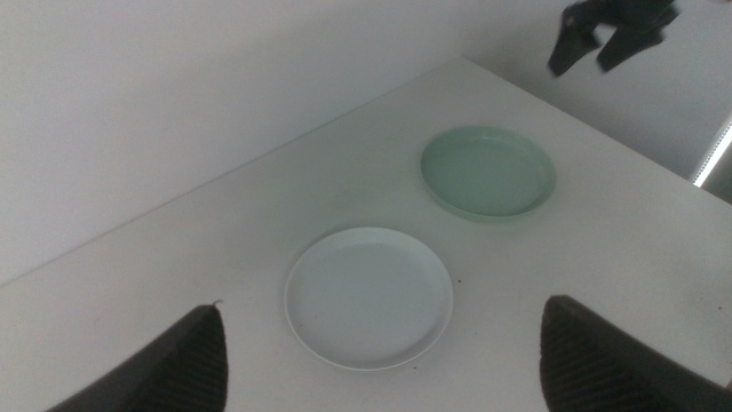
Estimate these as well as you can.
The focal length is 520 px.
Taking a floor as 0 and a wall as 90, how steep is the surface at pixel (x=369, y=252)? 2°
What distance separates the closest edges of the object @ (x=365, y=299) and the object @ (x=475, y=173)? 7.0 centimeters
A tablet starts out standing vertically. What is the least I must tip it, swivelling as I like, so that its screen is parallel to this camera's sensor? 46°
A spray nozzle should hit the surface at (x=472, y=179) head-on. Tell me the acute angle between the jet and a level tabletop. 88°
